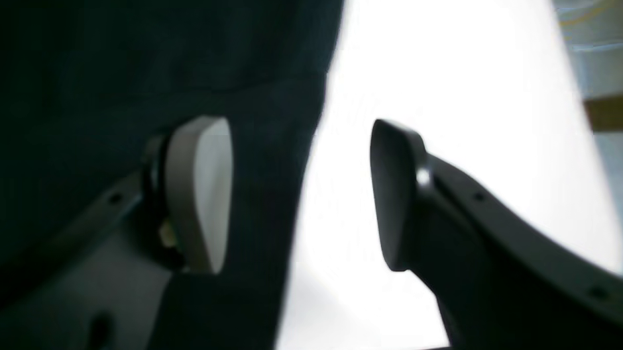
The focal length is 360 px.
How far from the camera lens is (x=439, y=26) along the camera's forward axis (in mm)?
276

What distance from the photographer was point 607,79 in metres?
1.122

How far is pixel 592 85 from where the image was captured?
1.110m

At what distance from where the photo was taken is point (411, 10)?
10.72 inches

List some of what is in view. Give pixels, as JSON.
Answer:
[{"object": "shirt", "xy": [71, 23]}]
